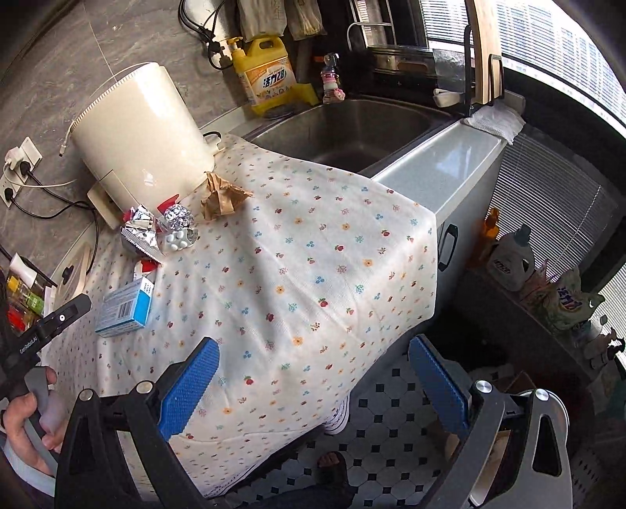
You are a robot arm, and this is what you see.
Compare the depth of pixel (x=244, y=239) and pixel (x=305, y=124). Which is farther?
Pixel (x=305, y=124)
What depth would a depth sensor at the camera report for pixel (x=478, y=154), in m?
About 0.262 metres
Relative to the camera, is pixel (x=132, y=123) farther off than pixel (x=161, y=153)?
No
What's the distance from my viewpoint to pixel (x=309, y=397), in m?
About 0.226 metres
